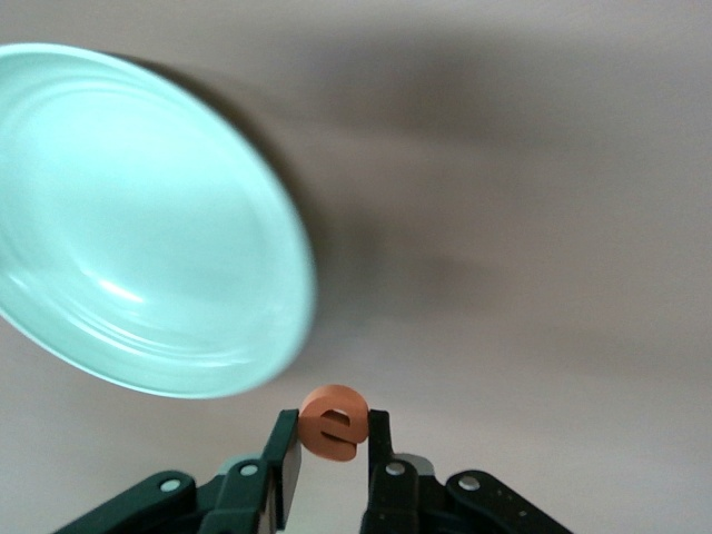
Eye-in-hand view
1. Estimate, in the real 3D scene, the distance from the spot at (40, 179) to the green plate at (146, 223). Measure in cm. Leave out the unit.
5.7
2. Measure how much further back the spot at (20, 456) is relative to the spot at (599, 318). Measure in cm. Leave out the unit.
16.5
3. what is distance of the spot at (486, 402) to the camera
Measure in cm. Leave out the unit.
27.0
